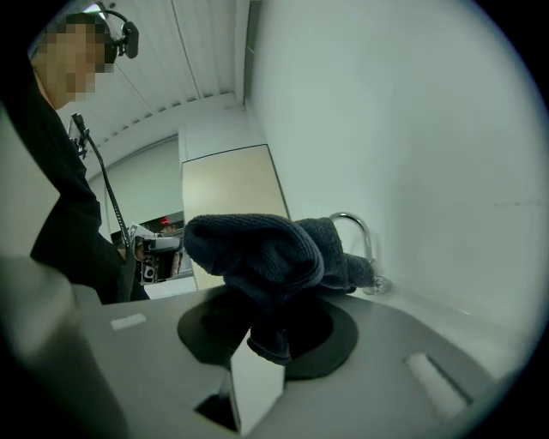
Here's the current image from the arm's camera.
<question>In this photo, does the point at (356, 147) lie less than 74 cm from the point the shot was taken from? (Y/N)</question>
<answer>Y</answer>
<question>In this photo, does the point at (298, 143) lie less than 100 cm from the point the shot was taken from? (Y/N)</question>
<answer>Y</answer>
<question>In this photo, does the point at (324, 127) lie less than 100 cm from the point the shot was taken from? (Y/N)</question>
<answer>Y</answer>
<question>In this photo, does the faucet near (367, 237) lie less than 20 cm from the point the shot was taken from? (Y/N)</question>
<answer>N</answer>
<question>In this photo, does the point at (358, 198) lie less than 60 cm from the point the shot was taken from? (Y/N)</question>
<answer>Y</answer>
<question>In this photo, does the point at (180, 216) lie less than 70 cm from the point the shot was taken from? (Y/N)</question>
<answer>N</answer>
